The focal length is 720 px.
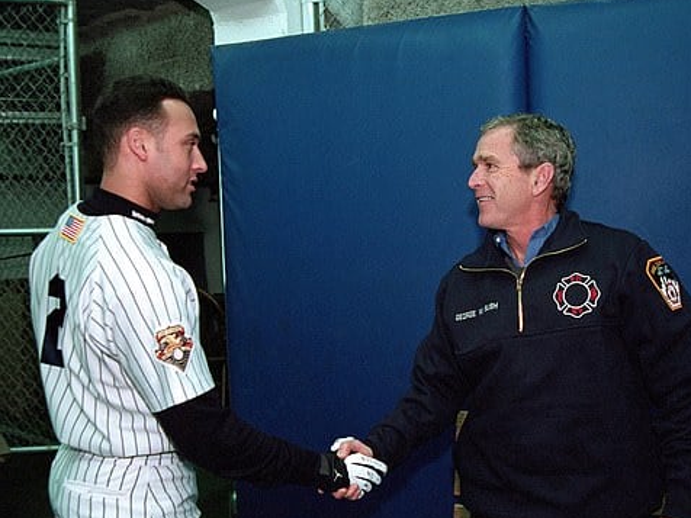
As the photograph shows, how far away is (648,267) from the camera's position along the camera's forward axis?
1.86 meters

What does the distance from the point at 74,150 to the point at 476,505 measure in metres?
2.81

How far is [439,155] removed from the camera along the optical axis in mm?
2856

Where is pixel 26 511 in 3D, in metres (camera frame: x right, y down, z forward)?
(-1.95, 1.55, 4.45)

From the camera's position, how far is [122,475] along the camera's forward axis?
5.80ft

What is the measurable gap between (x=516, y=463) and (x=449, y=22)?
175cm

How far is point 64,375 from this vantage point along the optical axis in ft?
6.02

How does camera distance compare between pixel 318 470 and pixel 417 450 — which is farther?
pixel 417 450

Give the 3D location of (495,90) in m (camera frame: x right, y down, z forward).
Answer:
(0.57, -0.63, 2.71)

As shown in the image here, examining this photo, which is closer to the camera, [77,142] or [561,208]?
[561,208]

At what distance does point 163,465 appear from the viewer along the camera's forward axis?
182cm

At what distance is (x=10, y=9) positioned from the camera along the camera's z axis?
538 cm

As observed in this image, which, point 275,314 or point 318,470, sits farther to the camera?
point 275,314

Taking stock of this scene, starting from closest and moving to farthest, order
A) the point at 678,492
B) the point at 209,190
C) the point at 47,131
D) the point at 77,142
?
1. the point at 678,492
2. the point at 77,142
3. the point at 47,131
4. the point at 209,190

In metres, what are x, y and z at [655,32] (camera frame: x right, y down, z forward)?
(1.07, -0.78, 2.47)

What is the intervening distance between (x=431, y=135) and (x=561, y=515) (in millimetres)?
1569

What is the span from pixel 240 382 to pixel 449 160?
4.92 feet

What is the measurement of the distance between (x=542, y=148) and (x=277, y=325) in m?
1.67

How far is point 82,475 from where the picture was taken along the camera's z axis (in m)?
1.80

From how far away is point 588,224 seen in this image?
6.64 feet

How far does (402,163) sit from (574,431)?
1.43 meters

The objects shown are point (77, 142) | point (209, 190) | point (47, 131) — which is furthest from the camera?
point (209, 190)

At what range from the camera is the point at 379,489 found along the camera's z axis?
3091 millimetres
